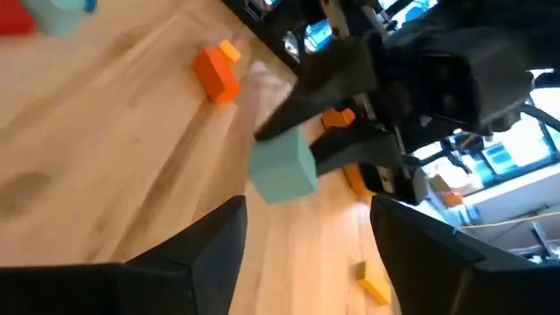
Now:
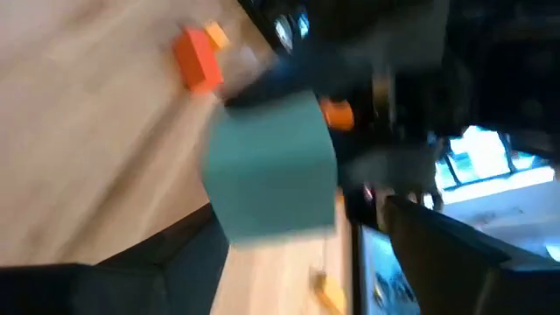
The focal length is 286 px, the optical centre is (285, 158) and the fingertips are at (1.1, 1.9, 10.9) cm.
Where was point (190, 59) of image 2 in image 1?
[210, 75]
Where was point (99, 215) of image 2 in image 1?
[150, 207]
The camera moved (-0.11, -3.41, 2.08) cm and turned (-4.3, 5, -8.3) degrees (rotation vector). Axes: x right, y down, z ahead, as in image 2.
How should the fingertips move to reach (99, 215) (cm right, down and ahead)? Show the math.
Same point in image 1: (150, 207)
Lens distortion: small
Without the rotation = (150, 207) rotated by (4.3, -5, 8.3) degrees = (115, 164)
Shift in y = 164 - 215 = -51 px
Pixels from centre = 164 - 158 = 6 px
Depth = (focal length * move down - pixels from centre * move ahead) / shift = (286 * (-3.41) - 6 * 2.08) / (-51) = (-975.26 - 12.48) / (-51) = -987.74 / (-51) = 19.4 cm
Right of the camera: about -12.8 cm
Down from the camera: about 3.9 cm
Offset = (right, down, depth) - fingertips = (-12.8, 3.9, 19.4) - (1.1, 1.9, 10.9) = (-13.9, 2.0, 8.5) cm
Between the fingers? no
